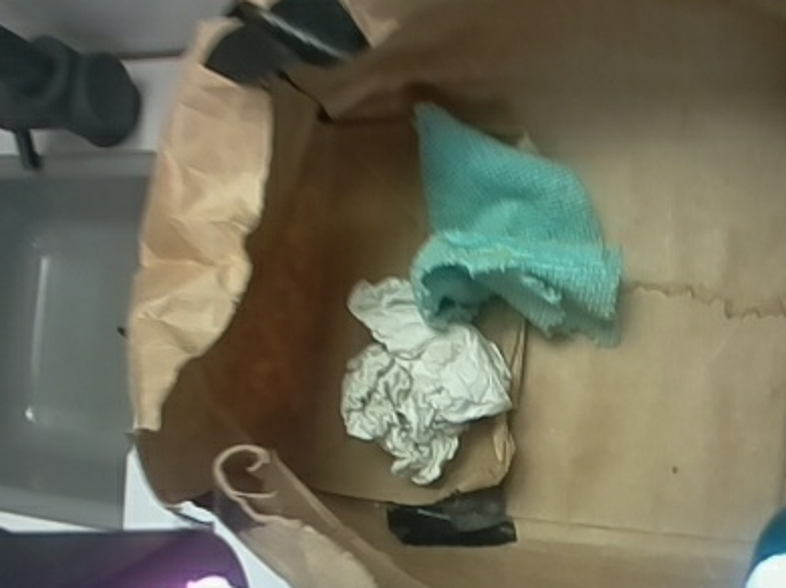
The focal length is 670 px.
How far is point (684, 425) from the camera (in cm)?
24.8
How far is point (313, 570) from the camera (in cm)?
13.9
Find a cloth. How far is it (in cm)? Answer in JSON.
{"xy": [420, 383], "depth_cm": 22.6}
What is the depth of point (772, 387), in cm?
24.3
